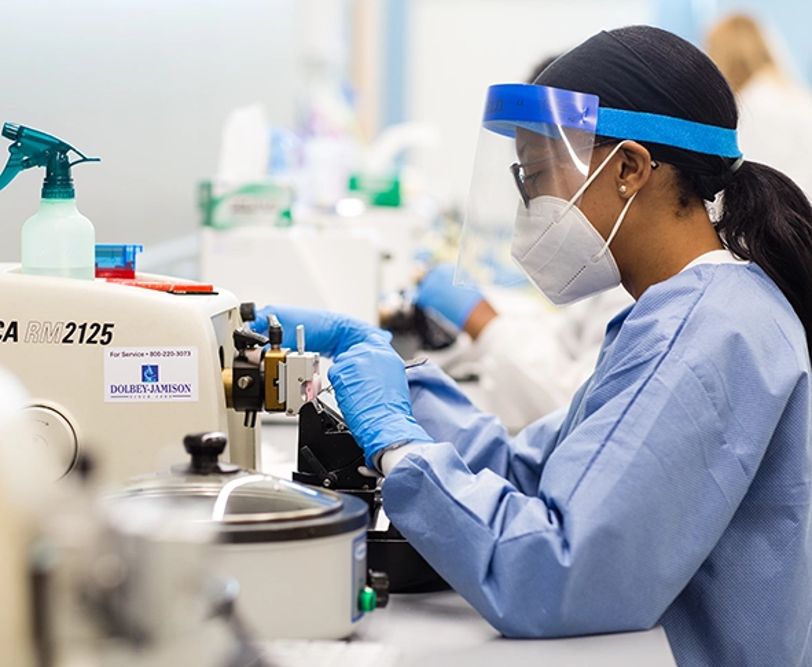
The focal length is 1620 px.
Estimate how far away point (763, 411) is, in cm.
130.8
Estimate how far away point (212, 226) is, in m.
2.13
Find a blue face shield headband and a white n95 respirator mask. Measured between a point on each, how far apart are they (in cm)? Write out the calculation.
Blue face shield headband: pixel (598, 120), depth ≈ 143.8 cm
White n95 respirator mask: pixel (565, 246), depth ≈ 149.8 cm
Gap in the image plane ≈ 11.1 cm
Depth gap = 149.8 - 143.8 = 6.0 cm
Total distance = √(gap in the image plane² + depth gap²) = √(11.1² + 6.0²) = 12.6 cm
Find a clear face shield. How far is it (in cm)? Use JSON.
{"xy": [521, 171], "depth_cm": 151.2}
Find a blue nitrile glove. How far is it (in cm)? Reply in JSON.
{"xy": [316, 329], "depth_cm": 164.1}
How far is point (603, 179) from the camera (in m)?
1.46
